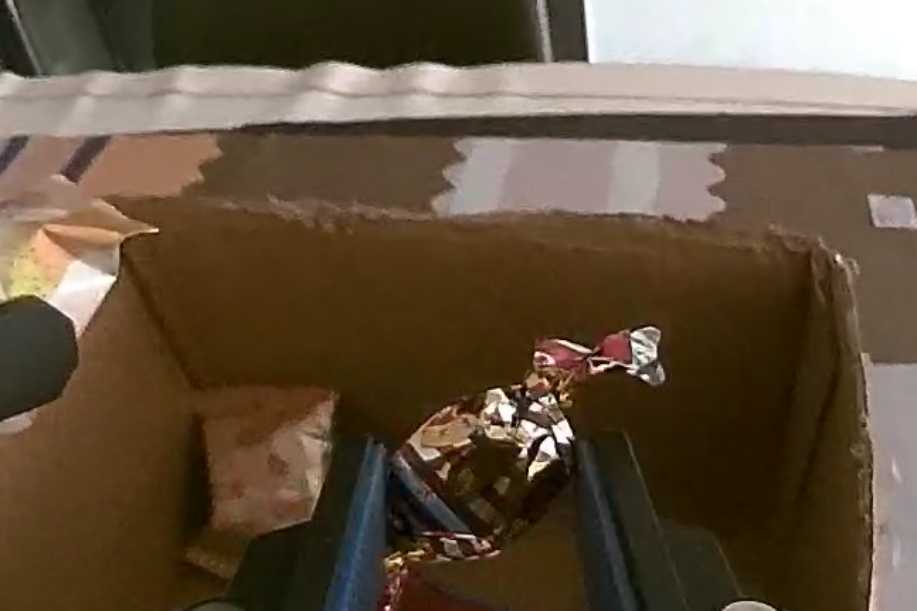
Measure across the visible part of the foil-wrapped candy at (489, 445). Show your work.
Real span ≈ 2.0 cm
Opposite edges: (452, 403), (545, 510)
Span in the image = √((545 - 452)² + (510 - 403)²) = 142 px
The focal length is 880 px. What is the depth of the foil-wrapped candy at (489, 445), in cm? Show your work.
Depth = focal length · real span / span in the image = 880 · 2.0 / 142 = 12.4 cm
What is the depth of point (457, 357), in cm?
27.6
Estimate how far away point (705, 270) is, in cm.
22.7
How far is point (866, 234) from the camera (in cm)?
42.5
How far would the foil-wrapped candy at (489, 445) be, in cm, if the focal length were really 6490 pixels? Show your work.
Depth = focal length · real span / span in the image = 6490 · 2.0 / 142 = 91.4 cm
